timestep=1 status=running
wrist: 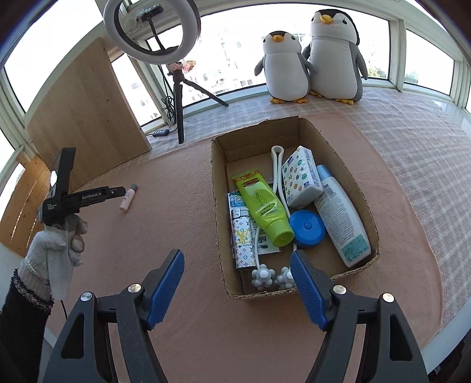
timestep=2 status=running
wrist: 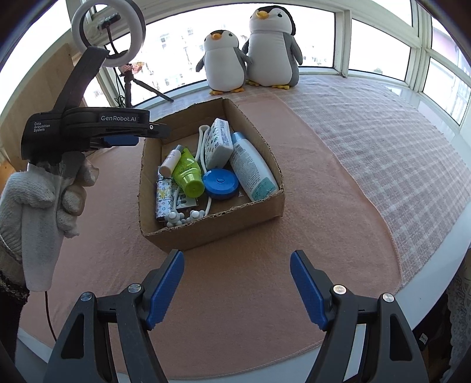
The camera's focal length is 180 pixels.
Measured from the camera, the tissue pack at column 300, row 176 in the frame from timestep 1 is 218mm away.
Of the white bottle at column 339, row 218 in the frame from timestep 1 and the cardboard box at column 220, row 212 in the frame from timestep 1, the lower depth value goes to the white bottle.
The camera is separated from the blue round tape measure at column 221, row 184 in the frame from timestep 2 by 238mm.
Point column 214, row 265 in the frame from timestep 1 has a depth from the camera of 241mm.
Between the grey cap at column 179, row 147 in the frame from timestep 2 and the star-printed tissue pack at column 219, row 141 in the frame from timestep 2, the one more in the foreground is the star-printed tissue pack.
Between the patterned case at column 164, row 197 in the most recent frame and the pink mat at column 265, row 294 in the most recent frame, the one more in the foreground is the pink mat.
